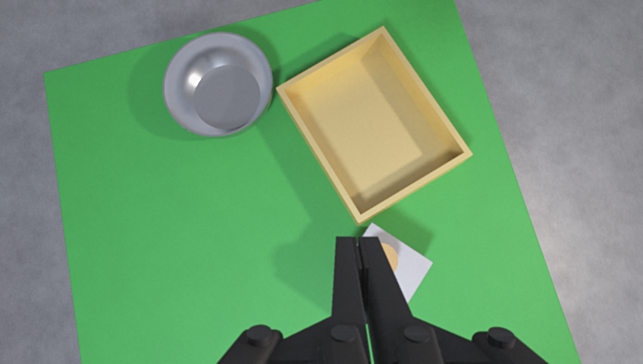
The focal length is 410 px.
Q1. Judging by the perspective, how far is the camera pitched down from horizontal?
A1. Around 79°.

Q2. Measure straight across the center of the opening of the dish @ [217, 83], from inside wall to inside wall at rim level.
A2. Around 0.12 meters.

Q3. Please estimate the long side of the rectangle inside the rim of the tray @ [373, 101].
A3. Around 0.16 meters.

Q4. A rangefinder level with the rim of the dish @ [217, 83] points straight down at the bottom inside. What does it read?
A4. Around 0.04 meters.

